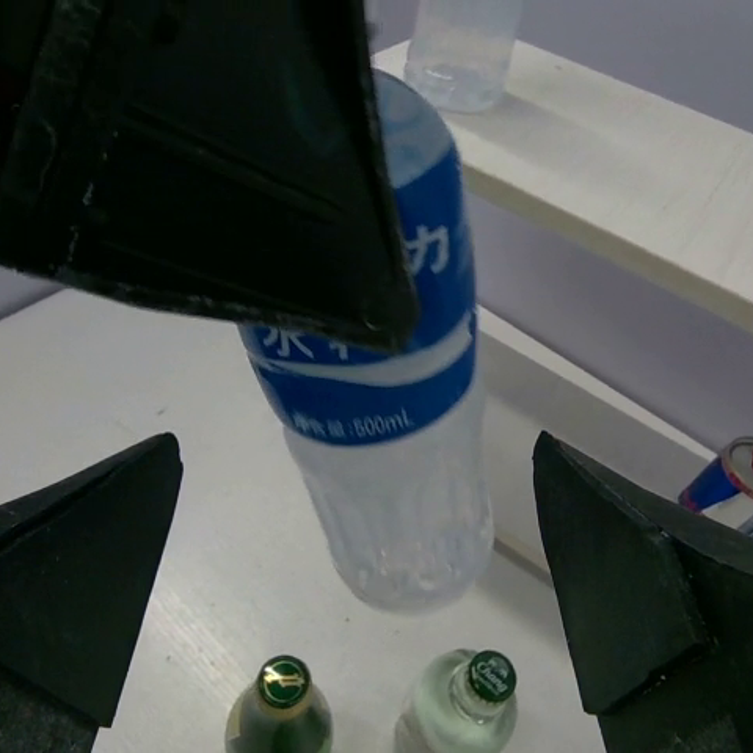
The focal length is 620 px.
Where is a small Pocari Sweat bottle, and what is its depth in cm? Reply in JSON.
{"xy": [381, 430], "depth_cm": 14.8}
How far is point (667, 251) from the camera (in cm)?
30.8
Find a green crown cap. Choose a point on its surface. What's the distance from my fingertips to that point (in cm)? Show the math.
Where the fingertips would meet: pixel (353, 450), depth: about 14.9 cm
Green crown cap: pixel (490, 670), depth: about 33.6 cm
Ahead = object depth - fingertip depth = 33.6 - 14.9 = 18.7 cm
Right of the fingertips: about 6.8 cm
Down from the fingertips: about 14.5 cm
Straight-line distance = sqrt(ahead^2 + right^2 + down^2) = sqrt(18.7^2 + 6.8^2 + 14.5^2) = 24.6 cm
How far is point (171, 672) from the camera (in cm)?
46.6
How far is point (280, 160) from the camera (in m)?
0.103
